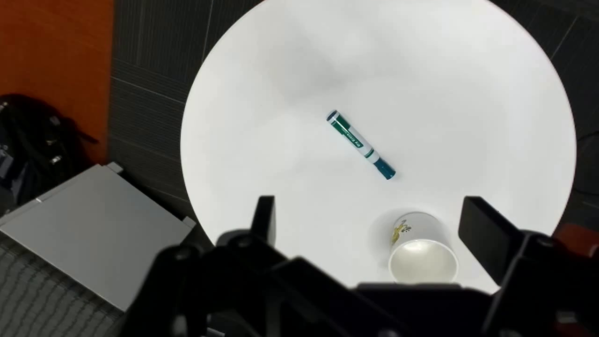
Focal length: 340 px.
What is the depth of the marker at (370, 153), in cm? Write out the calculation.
Actual size ≈ 13.7 cm
Edge pixels: (330, 113), (393, 176)
Size in the image = √((393 − 330)² + (176 − 113)²) = 89 px
Depth = focal length × actual size ÷ size in the image = 340 × 13.7 ÷ 89 = 52.3 cm
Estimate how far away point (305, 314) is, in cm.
8.2
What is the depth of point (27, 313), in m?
1.089
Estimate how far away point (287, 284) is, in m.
0.088
